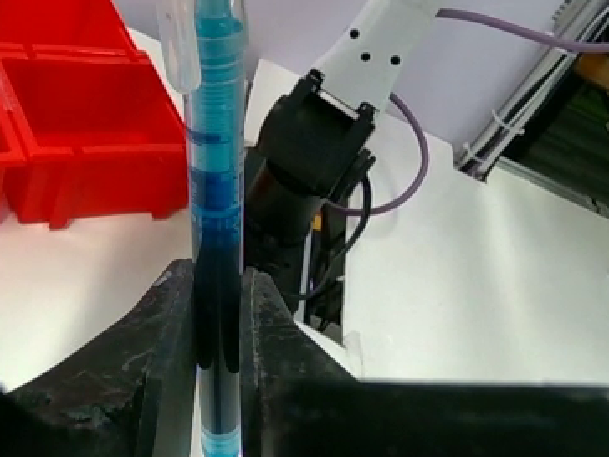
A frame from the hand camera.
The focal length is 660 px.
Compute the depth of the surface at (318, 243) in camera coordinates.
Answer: Approx. 24.2 inches
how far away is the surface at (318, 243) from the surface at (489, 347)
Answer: Approx. 7.3 inches
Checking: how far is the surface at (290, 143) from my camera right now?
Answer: Approx. 19.6 inches
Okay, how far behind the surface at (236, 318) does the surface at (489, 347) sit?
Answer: Approx. 19.4 inches
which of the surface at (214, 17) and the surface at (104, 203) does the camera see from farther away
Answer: The surface at (104, 203)
